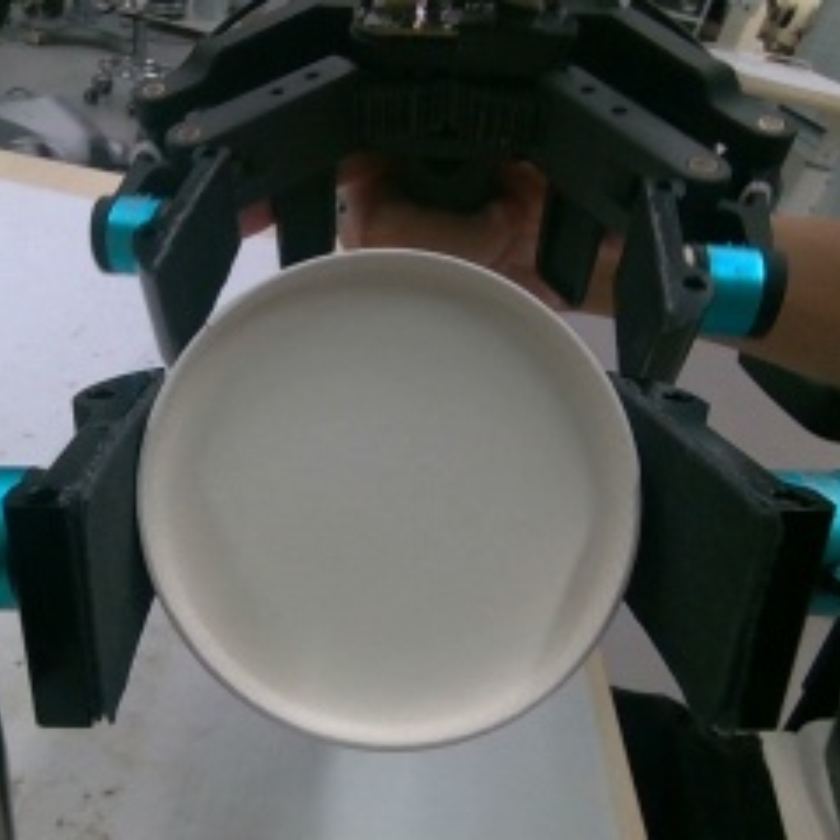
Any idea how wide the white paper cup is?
about 0.058 m
